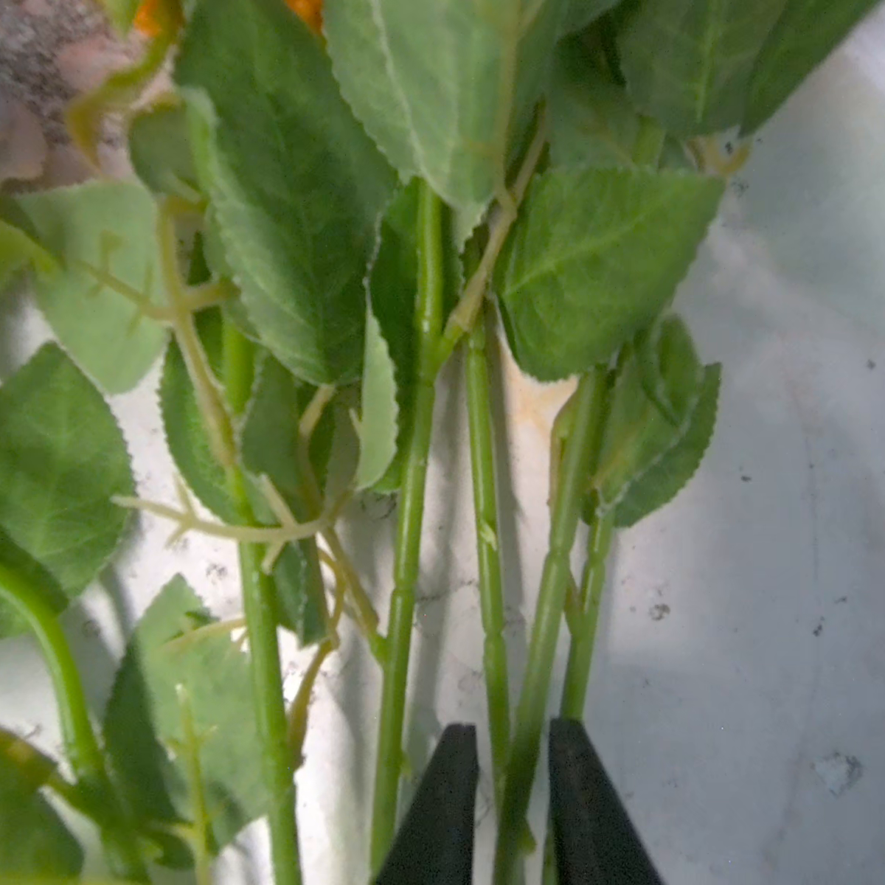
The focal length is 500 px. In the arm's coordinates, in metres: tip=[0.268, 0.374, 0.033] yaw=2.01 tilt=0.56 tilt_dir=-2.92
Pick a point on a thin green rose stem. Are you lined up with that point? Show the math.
Thin green rose stem: pixel (431, 213)
Spot straight below the gripper: (495, 717)
Gap right in the image: about -0.016 m
Gap up in the image: about 0.089 m
Image right, in the arm's axes = (cos(yaw), sin(yaw)) = (cos(2.01), sin(2.01)) = (-0.425, 0.905)
Image up, in the arm's axes = (-sin(yaw), cos(yaw)) = (-0.905, -0.425)
Move = gap right * image right + gap up * image up = -0.016 * (-0.425, 0.905) + 0.089 * (-0.905, -0.425) = (-0.074, -0.052) m
Goal = tip + move = (0.268, 0.374) + (-0.074, -0.052) = (0.194, 0.322) m
Length of the move = sqrt((-0.074)^2 + (-0.052)^2) = 0.090 m
Lined up (within 0.02 m)? 0.090 >= 0.02, so no
